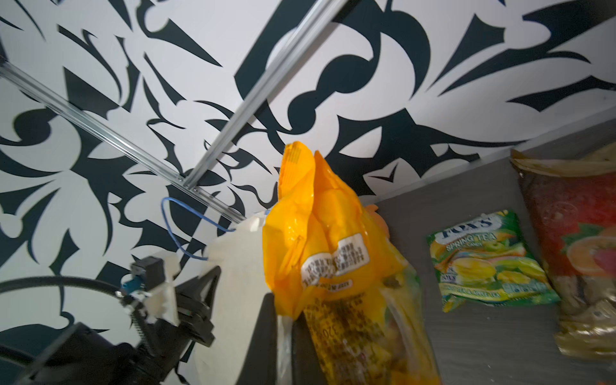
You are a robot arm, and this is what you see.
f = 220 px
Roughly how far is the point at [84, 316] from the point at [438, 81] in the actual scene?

92.8 centimeters

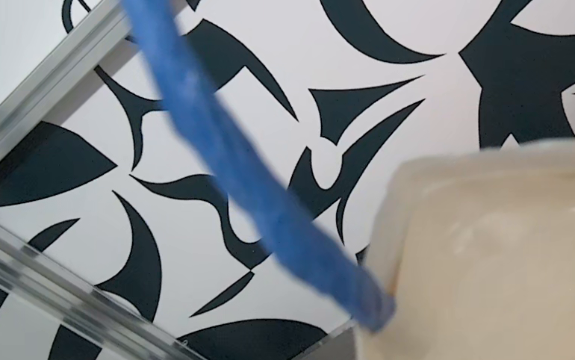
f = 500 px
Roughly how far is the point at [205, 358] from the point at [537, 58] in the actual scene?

49.9 centimeters

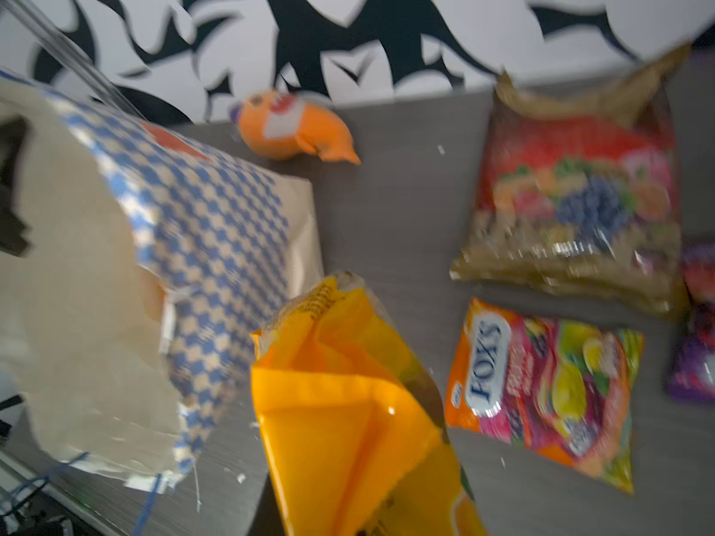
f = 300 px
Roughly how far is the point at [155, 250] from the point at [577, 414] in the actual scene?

38.9 centimeters

